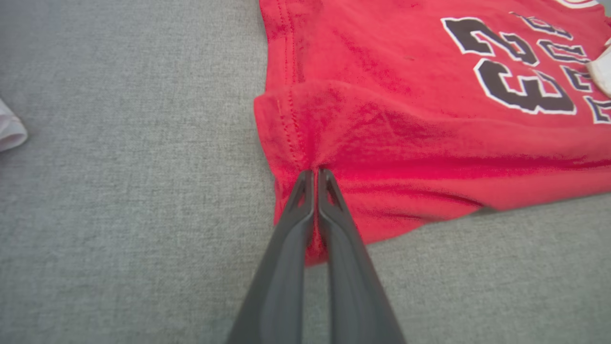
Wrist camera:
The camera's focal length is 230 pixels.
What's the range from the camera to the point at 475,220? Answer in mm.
118 millimeters
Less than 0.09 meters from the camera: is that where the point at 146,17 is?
No
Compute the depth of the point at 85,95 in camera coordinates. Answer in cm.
12 centimeters
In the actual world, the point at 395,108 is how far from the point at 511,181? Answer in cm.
8 centimeters
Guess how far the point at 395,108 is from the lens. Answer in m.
0.11 meters
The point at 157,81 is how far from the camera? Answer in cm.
13 centimeters
